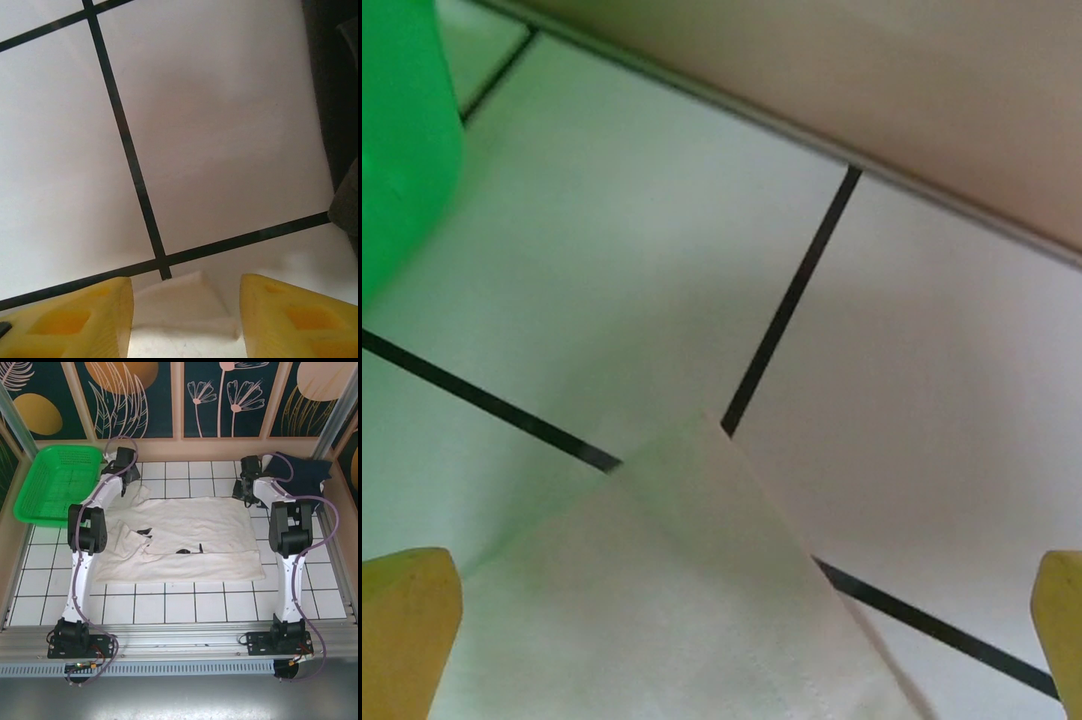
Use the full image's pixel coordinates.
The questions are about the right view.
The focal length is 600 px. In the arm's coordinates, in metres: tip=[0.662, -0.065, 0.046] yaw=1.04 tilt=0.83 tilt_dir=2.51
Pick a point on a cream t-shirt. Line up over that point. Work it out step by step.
Cream t-shirt: pixel (688, 600)
Spot straight below the gripper: (727, 581)
Gap right in the image ≈ -0.008 m
Gap up in the image ≈ -0.004 m
Image right, in the arm's axes = (cos(yaw), sin(yaw)) = (cos(1.04), sin(1.04)) = (0.506, 0.862)
Image up, in the arm's axes = (-sin(yaw), cos(yaw)) = (-0.862, 0.506)
Move = gap right × image right + gap up × image up = -0.008 × (0.506, 0.862) + (-0.004) × (-0.862, 0.506) = (-0.001, -0.009) m
Target = tip + move = (0.662, -0.065) + (-0.001, -0.009) = (0.661, -0.074) m
Length of the move = √((-0.001)² + (-0.009)²) = 0.009 m
Lined up already (within 0.02 m)? 0.009 < 0.02, so yes
